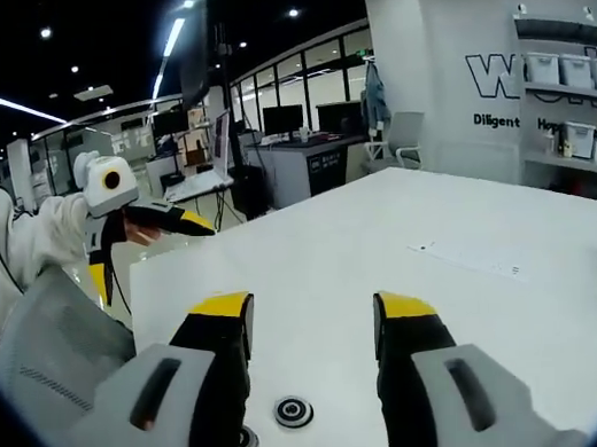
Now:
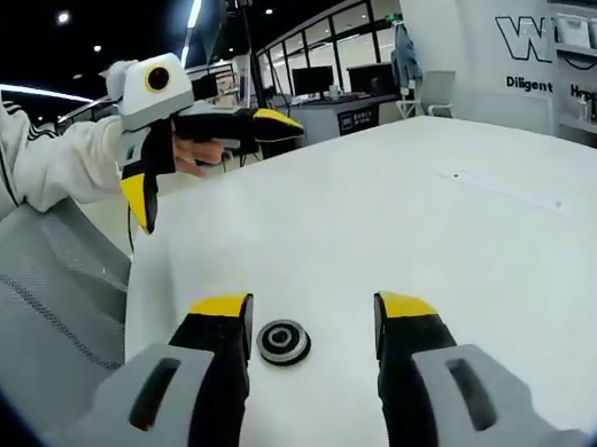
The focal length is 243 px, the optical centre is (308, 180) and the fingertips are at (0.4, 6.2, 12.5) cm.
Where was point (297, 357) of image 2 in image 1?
[305, 422]
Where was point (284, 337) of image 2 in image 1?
[294, 409]
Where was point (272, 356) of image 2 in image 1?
[285, 422]
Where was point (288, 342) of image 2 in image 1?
[298, 412]
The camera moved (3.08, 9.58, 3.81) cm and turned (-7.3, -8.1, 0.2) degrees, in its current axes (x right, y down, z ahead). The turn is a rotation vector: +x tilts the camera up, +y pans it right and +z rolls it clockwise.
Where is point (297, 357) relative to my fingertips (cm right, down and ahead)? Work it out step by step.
Match in image 1: (305, 422)
Lens distortion: large, but it mostly cancels out here
Without the rotation = (305, 422) rotated by (7.3, 8.1, -0.2) degrees = (339, 369)
Parallax in x = 339 - 297 = 42 px
Pixels from centre = 339 - 308 = 31 px
Depth = (focal length · move right - pixels from centre · move ahead) / parallax = (243 · 3.08 - 31 · 3.81) / 42 = (748.44 - 118.11) / 42 = 630.33 / 42 = 15.0 cm
Right of the camera ≈ -0.8 cm
Down from the camera ≈ 13.5 cm
Offset = (right, down, depth) - fingertips = (-0.8, 13.5, 15.0) - (0.4, 6.2, 12.5) = (-1.2, 7.3, 2.5) cm
Between the fingers? no
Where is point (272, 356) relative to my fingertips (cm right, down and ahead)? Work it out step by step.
Match in image 1: (285, 422)
Lens distortion: large, but it mostly cancels out here
Without the rotation = (285, 422) rotated by (7.3, 8.1, -0.2) degrees = (321, 366)
Parallax in x = 321 - 272 = 49 px
Pixels from centre = 321 - 308 = 13 px
Depth = (focal length · move right - pixels from centre · move ahead) / parallax = (243 · 3.08 - 13 · 3.81) / 49 = (748.44 - 49.53) / 49 = 698.91 / 49 = 14.3 cm
Right of the camera ≈ -2.6 cm
Down from the camera ≈ 13.0 cm
Offset = (right, down, depth) - fingertips = (-2.6, 13.0, 14.3) - (0.4, 6.2, 12.5) = (-3.0, 6.8, 1.8) cm
Between the fingers? no
